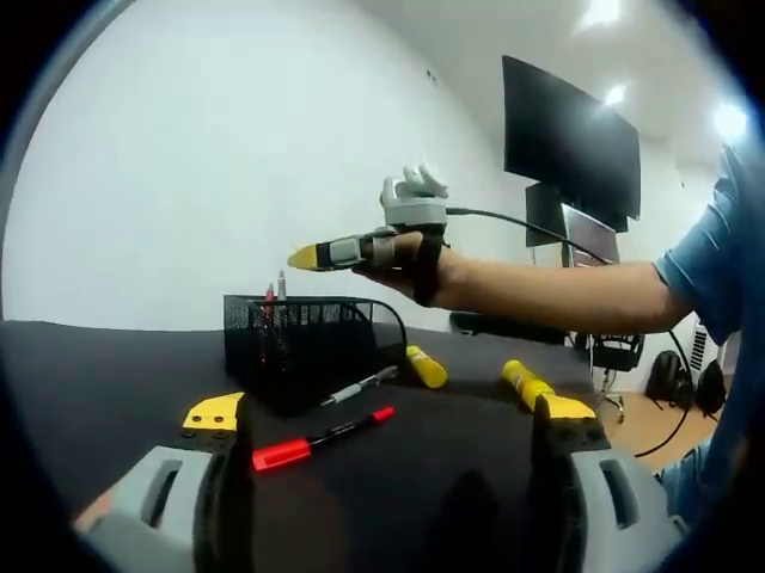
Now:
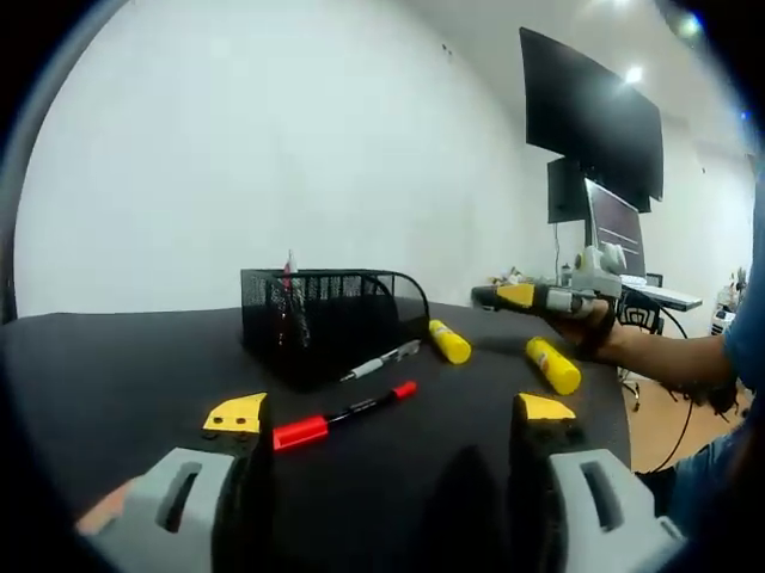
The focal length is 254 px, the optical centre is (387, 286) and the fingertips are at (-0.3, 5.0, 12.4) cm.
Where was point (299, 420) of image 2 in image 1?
[281, 442]
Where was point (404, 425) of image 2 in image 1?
[386, 446]
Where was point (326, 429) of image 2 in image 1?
[309, 450]
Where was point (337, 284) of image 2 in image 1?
[317, 311]
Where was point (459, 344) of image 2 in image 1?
[436, 369]
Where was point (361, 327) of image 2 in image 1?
[340, 353]
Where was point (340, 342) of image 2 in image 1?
[319, 366]
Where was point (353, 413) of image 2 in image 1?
[334, 435]
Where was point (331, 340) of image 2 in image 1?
[311, 364]
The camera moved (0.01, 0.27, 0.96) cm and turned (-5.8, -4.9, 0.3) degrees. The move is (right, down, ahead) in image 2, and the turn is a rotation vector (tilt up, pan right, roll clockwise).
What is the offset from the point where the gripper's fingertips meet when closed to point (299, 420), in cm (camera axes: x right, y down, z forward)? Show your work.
Match in image 1: (281, 442)
Lens distortion: too large to triangulate
Estimated depth: about 15.6 cm
Right of the camera: about -6.4 cm
Down from the camera: about 9.6 cm
From the fingertips = (right, down, depth) - fingertips = (-6.4, 9.6, 15.6) - (-0.3, 5.0, 12.4) = (-6.1, 4.6, 3.2) cm
Is that point where the fingertips would close? no
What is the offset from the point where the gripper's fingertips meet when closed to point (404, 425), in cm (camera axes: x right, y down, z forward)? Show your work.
Match in image 1: (386, 446)
Lens distortion: too large to triangulate
Estimated depth: about 16.2 cm
Right of the camera: about 1.2 cm
Down from the camera: about 10.0 cm
From the fingertips = (right, down, depth) - fingertips = (1.2, 10.0, 16.2) - (-0.3, 5.0, 12.4) = (1.5, 5.0, 3.8) cm
Is that point where the fingertips would close? no
